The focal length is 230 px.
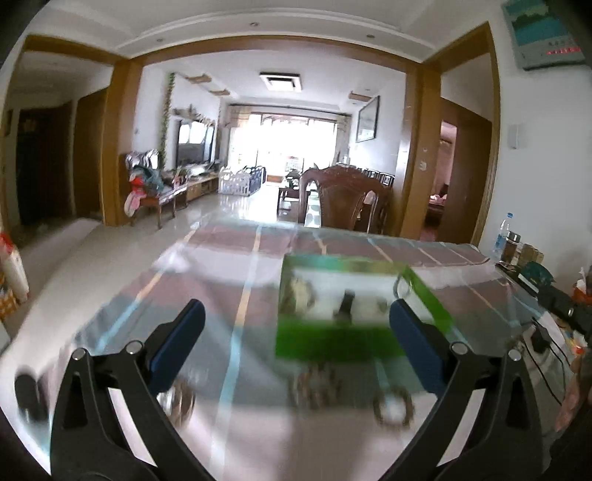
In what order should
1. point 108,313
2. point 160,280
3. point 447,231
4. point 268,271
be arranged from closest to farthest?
point 108,313, point 160,280, point 268,271, point 447,231

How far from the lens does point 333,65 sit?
275.7cm

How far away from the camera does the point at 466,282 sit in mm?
540

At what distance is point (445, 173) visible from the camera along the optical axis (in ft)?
15.573

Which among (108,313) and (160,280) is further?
(160,280)

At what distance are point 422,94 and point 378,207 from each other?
1771 mm

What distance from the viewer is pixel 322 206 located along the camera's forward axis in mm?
1150

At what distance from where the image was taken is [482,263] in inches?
26.81

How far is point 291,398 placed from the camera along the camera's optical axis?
0.731 feet

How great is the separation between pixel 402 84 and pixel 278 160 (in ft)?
12.603

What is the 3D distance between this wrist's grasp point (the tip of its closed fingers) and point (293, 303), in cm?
22.1

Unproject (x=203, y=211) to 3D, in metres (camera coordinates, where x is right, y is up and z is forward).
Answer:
(-1.550, 0.395, 3.554)

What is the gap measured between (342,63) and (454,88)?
66.84 inches

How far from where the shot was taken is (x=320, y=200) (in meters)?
1.146

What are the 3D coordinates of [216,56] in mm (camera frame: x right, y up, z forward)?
(-1231, 2753, 2536)

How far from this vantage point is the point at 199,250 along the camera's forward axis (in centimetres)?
55.6

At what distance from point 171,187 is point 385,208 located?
300.5cm

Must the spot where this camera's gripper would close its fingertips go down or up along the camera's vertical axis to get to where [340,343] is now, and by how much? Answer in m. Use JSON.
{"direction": "down", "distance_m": 0.108}

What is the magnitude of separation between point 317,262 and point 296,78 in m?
4.216

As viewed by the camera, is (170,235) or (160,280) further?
(170,235)

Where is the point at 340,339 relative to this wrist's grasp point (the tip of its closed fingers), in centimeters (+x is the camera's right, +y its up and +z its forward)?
(5.6, -9.9, 13.6)

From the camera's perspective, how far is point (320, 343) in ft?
0.884

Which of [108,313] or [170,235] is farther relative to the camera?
[170,235]

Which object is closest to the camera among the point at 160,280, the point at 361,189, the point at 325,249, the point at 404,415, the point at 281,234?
the point at 404,415

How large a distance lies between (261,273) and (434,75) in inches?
107.33

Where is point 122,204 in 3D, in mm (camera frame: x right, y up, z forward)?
(-2410, 425, 2448)

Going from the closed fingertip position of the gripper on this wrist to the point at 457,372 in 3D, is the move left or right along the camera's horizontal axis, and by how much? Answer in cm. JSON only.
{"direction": "right", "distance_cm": 5.2}
